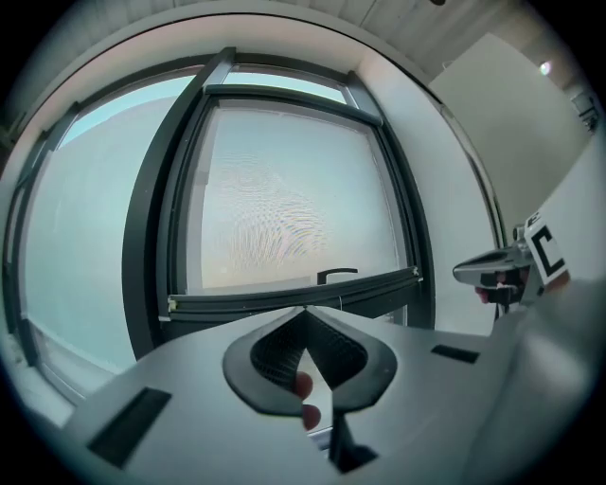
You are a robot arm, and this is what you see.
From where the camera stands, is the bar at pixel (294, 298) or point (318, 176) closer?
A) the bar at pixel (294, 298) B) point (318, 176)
A) the bar at pixel (294, 298)
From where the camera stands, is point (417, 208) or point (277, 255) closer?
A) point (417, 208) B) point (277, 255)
B) point (277, 255)
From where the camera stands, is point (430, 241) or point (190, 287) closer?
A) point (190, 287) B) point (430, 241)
A) point (190, 287)
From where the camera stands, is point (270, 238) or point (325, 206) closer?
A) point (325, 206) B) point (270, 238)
B) point (270, 238)
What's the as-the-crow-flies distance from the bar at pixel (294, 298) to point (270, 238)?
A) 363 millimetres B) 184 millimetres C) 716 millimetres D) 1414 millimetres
B) 184 millimetres
